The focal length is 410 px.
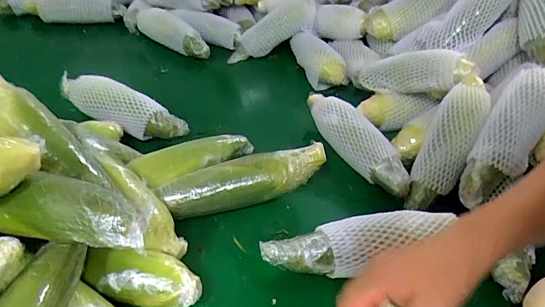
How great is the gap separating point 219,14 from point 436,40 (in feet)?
1.775

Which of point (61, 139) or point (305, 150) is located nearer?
point (61, 139)

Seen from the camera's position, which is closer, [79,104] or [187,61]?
[79,104]

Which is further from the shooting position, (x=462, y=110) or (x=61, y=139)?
(x=462, y=110)

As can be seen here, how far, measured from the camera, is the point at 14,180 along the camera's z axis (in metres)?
0.373

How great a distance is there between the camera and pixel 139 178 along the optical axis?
53.2cm

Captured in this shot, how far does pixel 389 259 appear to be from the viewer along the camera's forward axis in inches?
13.78

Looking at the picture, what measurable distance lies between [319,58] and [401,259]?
60.8 cm

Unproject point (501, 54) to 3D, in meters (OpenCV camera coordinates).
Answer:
(0.418, -0.180, 0.746)

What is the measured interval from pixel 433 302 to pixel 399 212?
0.226 metres

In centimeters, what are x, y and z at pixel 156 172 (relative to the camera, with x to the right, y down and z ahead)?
(-16.8, 2.8, 59.3)

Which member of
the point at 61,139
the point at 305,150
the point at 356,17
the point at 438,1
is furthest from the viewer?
the point at 356,17

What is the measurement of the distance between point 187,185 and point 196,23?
0.565m

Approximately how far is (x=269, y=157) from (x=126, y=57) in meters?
0.609

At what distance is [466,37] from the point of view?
2.470ft

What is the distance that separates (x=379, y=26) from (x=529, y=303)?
0.608m

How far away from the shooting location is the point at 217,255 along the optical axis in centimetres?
54.4

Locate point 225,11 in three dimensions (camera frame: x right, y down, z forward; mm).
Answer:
(-121, -363, 1043)

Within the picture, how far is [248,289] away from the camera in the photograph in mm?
517

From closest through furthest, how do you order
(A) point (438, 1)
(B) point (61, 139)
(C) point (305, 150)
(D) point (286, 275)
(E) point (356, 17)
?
(B) point (61, 139) → (D) point (286, 275) → (C) point (305, 150) → (A) point (438, 1) → (E) point (356, 17)

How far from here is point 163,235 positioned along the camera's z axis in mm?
502

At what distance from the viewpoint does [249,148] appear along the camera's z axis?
2.262ft

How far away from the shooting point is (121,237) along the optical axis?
14.78 inches
